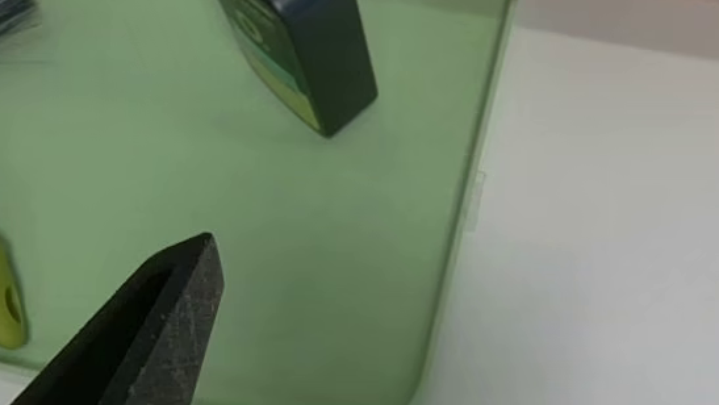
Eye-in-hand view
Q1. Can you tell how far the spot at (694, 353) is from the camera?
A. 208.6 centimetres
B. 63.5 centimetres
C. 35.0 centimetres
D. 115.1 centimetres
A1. C.

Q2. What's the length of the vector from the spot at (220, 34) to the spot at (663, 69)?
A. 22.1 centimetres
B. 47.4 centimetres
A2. A.

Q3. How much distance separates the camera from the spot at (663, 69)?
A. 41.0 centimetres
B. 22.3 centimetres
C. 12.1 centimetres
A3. A.

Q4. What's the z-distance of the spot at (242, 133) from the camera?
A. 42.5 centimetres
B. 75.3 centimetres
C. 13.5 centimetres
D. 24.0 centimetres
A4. A.

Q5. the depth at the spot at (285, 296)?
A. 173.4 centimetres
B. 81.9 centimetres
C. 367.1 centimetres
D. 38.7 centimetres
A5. D.

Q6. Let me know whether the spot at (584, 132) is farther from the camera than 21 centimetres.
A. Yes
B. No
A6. A.

